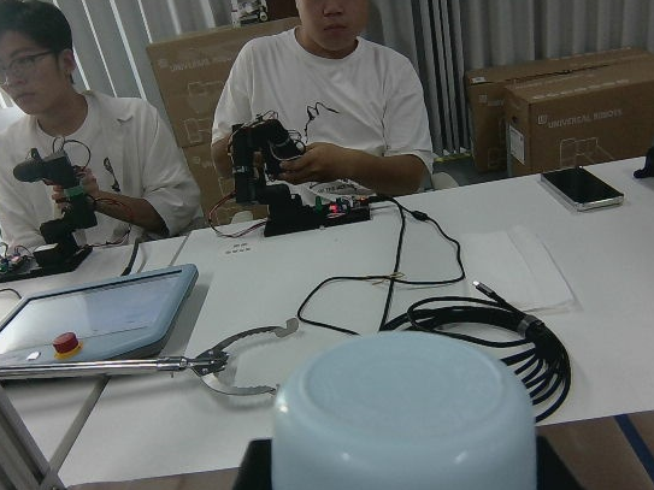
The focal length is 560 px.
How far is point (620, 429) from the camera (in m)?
0.42
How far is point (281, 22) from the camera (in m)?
2.54
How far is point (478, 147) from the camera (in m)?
3.02
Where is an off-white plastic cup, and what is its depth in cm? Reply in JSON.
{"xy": [405, 434], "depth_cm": 10.6}
